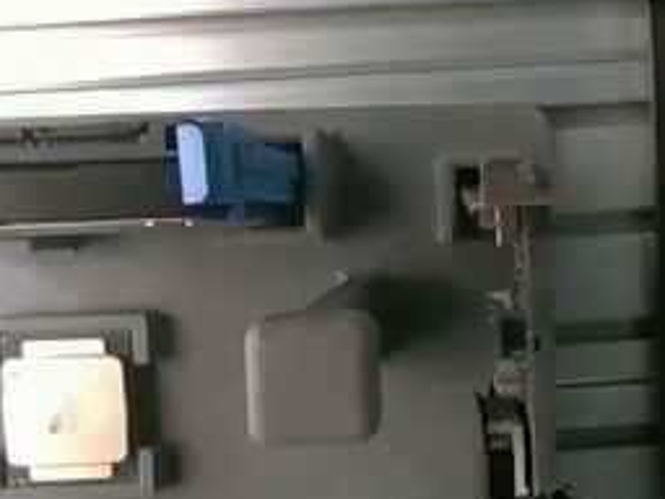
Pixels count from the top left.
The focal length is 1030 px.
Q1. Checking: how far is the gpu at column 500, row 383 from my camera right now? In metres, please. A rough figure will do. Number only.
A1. 0.31

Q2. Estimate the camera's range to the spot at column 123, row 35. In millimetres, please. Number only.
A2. 388

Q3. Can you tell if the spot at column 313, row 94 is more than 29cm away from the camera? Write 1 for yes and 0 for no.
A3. 1

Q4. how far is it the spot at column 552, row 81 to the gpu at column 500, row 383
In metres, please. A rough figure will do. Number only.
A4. 0.12

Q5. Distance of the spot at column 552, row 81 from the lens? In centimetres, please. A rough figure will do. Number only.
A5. 37

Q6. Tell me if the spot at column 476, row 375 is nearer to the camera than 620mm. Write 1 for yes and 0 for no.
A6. 1

